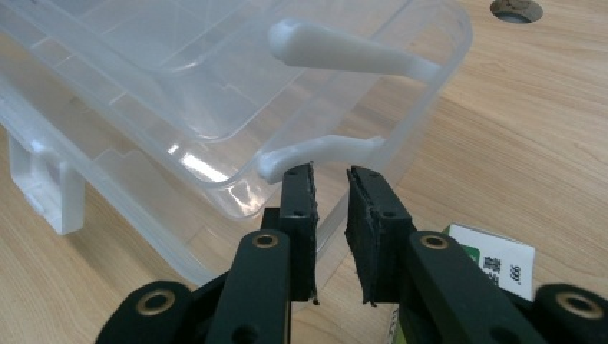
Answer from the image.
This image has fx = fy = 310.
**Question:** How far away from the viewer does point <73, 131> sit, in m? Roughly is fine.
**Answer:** 0.28

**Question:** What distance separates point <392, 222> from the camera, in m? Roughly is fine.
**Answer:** 0.07

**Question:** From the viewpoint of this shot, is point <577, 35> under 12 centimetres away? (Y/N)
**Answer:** N

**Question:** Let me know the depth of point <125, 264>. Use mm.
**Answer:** 211

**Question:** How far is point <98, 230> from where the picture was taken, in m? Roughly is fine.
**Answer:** 0.23

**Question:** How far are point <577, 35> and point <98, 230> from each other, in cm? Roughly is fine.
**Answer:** 46

